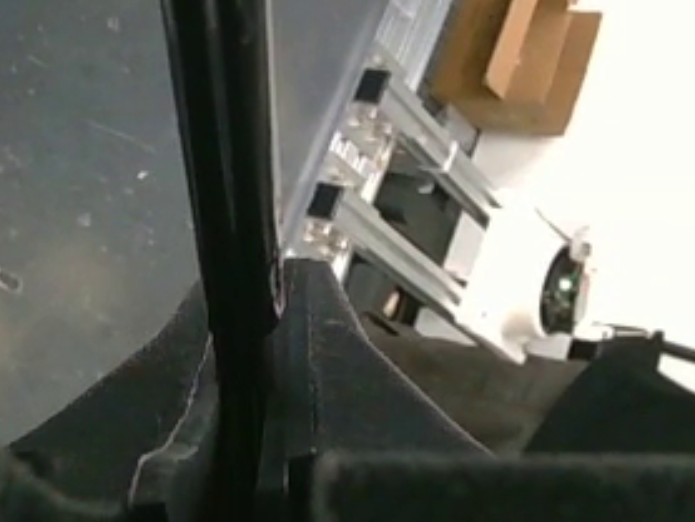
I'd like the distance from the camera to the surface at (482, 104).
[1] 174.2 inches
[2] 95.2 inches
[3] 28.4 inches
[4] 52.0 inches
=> [2] 95.2 inches
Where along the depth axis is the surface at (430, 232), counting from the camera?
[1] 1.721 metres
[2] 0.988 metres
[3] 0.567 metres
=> [2] 0.988 metres
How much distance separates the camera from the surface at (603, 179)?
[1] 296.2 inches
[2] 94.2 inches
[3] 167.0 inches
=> [2] 94.2 inches
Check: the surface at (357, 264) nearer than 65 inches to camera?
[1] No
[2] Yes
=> [2] Yes
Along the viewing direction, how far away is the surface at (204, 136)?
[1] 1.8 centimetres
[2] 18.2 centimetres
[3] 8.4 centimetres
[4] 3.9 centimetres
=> [3] 8.4 centimetres
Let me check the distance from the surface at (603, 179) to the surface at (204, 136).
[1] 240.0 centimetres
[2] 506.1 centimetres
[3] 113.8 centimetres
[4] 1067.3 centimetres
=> [1] 240.0 centimetres
